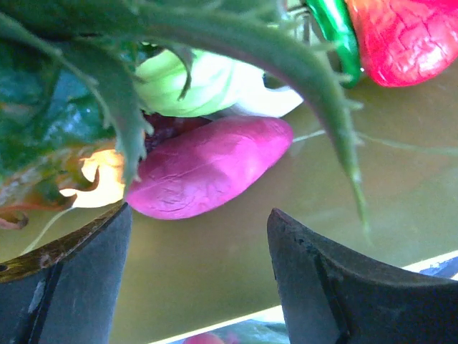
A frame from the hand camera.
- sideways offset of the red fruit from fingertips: right by 4.3 inches
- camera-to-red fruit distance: 6.1 inches
